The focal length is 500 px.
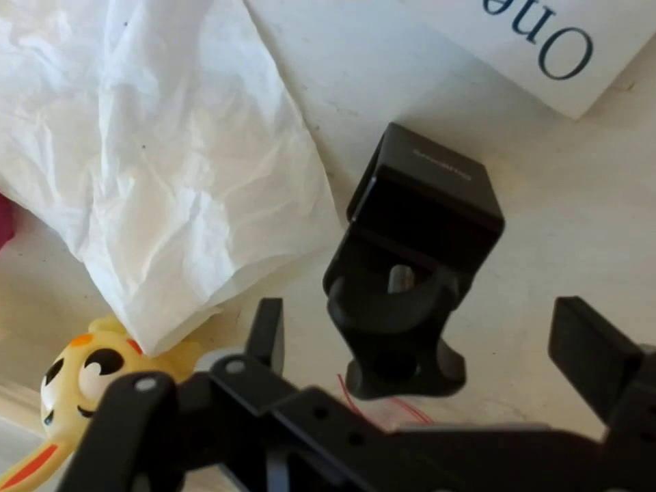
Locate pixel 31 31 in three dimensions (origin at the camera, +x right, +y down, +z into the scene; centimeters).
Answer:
(-12.6, -9.1, 21.4)

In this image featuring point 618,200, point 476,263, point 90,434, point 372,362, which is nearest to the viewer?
point 90,434

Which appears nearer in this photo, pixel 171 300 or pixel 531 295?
pixel 171 300

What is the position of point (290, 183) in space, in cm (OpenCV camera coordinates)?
(-1.7, -2.8, 22.2)

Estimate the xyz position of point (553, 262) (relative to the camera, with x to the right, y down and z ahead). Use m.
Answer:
(0.108, 0.008, 0.241)

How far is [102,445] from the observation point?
8.9cm

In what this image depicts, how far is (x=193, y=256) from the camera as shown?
0.680 feet

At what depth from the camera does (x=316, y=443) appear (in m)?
0.083

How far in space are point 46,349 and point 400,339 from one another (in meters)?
0.277

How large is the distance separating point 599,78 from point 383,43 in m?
0.084

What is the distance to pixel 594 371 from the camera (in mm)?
135

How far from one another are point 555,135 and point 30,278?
0.966 feet

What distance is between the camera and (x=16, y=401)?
258 mm

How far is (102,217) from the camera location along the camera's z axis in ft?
0.739

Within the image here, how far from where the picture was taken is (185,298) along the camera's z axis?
213 millimetres

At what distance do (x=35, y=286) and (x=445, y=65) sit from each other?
0.262 m

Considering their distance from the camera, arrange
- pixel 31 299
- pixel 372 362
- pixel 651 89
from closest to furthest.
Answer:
1. pixel 372 362
2. pixel 651 89
3. pixel 31 299

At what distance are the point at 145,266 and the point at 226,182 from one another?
4.9 cm

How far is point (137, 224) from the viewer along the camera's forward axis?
21.8 cm

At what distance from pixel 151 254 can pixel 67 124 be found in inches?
2.96

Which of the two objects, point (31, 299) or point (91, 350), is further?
point (31, 299)

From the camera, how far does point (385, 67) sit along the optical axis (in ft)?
0.697

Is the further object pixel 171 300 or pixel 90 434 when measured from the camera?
pixel 171 300
